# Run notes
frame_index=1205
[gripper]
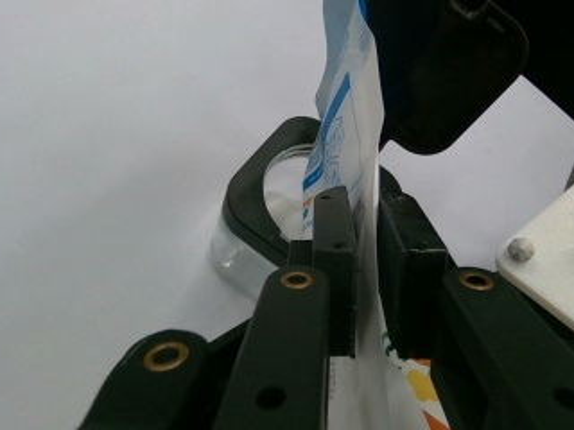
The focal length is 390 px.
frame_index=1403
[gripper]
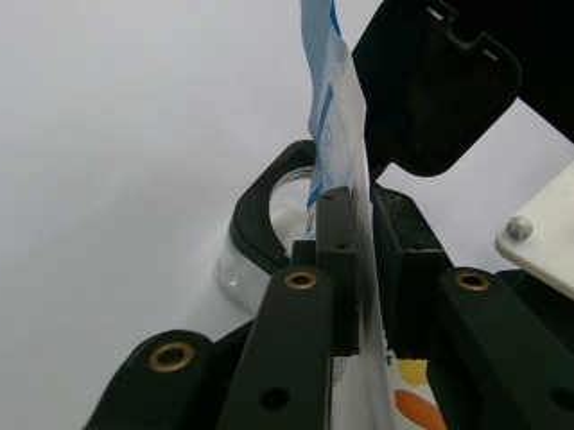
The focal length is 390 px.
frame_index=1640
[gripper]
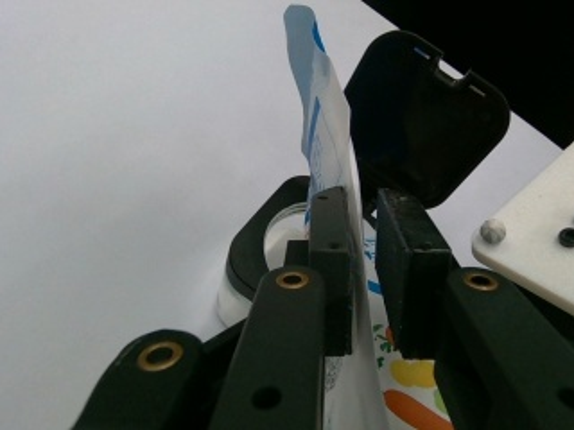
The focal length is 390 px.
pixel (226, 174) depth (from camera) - 29.7 cm
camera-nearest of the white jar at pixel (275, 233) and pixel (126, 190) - the white jar at pixel (275, 233)
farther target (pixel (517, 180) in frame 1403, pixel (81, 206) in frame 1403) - pixel (517, 180) in frame 1403
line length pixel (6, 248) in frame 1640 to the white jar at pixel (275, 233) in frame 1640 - 16.0 cm
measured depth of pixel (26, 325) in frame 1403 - 20.6 cm
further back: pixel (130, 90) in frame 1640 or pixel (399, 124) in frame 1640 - pixel (130, 90) in frame 1640
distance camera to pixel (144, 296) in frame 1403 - 22.7 cm
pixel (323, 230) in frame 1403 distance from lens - 8.8 cm
